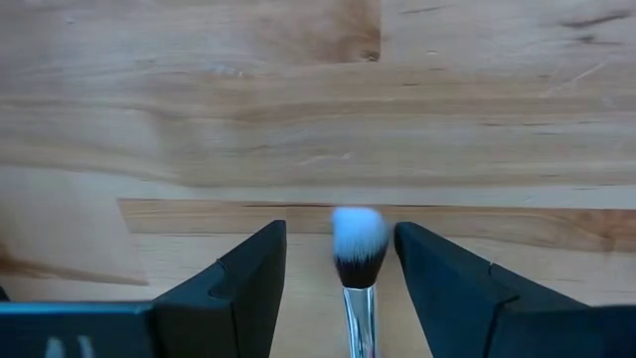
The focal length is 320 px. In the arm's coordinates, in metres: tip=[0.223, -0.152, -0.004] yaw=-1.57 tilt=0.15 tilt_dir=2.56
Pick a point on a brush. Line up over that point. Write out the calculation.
Brush: pixel (361, 229)
Where the gripper would land: (349, 238)
Offset right in the picture ≈ 0.003 m
Offset up in the picture ≈ 0.006 m
Picture right, in the arm's axes = (cos(yaw), sin(yaw)) = (cos(-1.57), sin(-1.57)) = (0.001, -1.000)
Picture up, in the arm's axes = (-sin(yaw), cos(yaw)) = (1.000, 0.001)
Move = offset right × picture right + offset up × picture up = 0.003 × (0.001, -1.000) + 0.006 × (1.000, 0.001) = (0.006, -0.003) m
Target = tip + move = (0.223, -0.152) + (0.006, -0.003) = (0.229, -0.155) m
Length of the move = √(0.006² + (-0.003)²) = 0.007 m
Lined up already (within 0.02 m)? 0.007 < 0.02, so yes
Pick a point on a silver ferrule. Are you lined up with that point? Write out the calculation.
Silver ferrule: pixel (361, 309)
Where the gripper would land: (349, 238)
Offset right in the picture ≈ 0.005 m
Offset up in the picture ≈ -0.026 m
Picture right, in the arm's axes = (cos(yaw), sin(yaw)) = (cos(-1.57), sin(-1.57)) = (0.001, -1.000)
Picture up, in the arm's axes = (-sin(yaw), cos(yaw)) = (1.000, 0.001)
Move = offset right × picture right + offset up × picture up = 0.005 × (0.001, -1.000) + (-0.026) × (1.000, 0.001) = (-0.026, -0.005) m
Target = tip + move = (0.223, -0.152) + (-0.026, -0.005) = (0.197, -0.157) m
Length of the move = √((-0.026)² + (-0.005)²) = 0.026 m
Lined up (within 0.02 m)? 0.026 ≥ 0.02, so no
